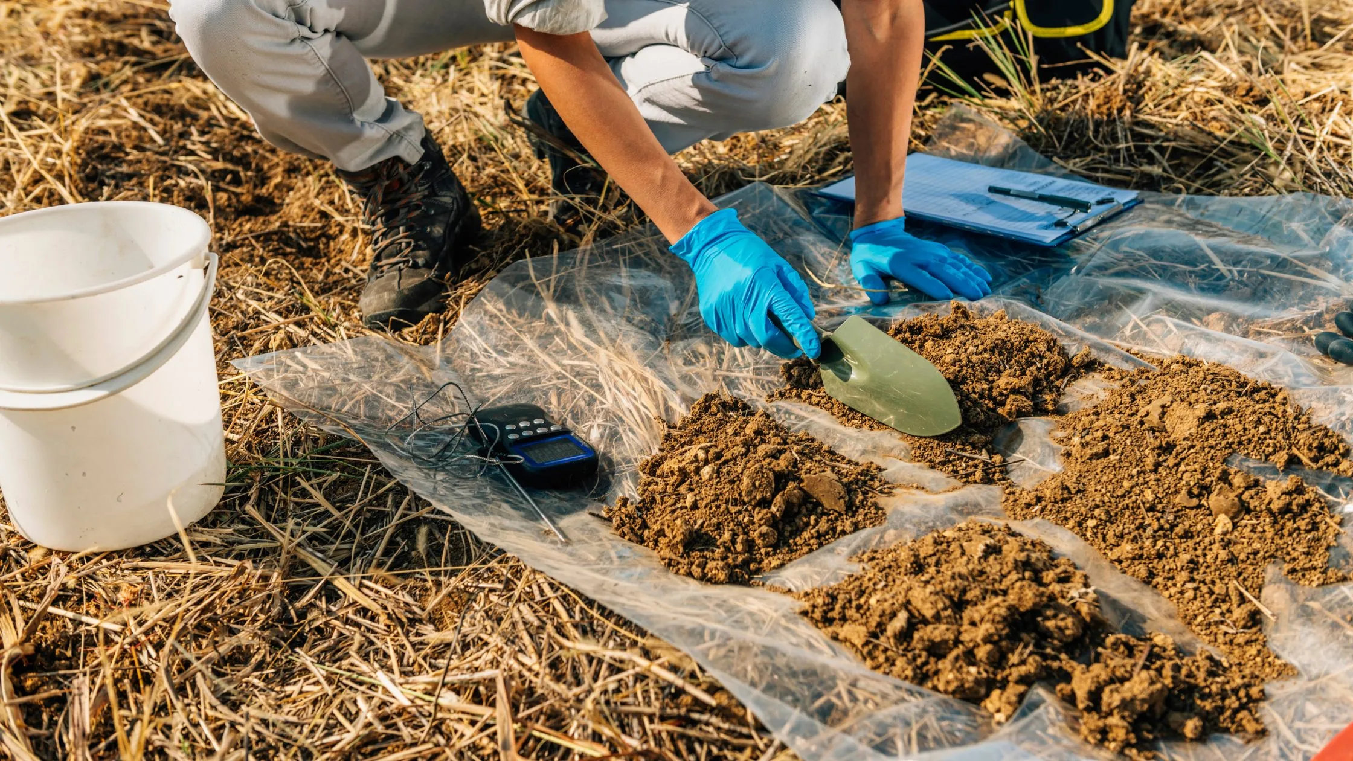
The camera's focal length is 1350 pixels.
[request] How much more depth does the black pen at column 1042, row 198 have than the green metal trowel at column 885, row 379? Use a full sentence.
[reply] With the green metal trowel at column 885, row 379 set to zero depth, the black pen at column 1042, row 198 sits at 0.9 feet.
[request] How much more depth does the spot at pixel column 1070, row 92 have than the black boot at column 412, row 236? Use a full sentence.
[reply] With the black boot at column 412, row 236 set to zero depth, the spot at pixel column 1070, row 92 sits at 0.9 feet.
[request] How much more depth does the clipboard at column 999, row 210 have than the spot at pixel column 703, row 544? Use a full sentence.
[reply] With the spot at pixel column 703, row 544 set to zero depth, the clipboard at column 999, row 210 sits at 1.2 feet.
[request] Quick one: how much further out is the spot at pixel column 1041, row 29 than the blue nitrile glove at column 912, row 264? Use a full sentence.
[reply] Relative to the blue nitrile glove at column 912, row 264, the spot at pixel column 1041, row 29 is further back by 1.2 feet.
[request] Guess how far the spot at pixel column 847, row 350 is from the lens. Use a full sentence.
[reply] Along the camera's viewing axis, the spot at pixel column 847, row 350 is 4.1 feet out.
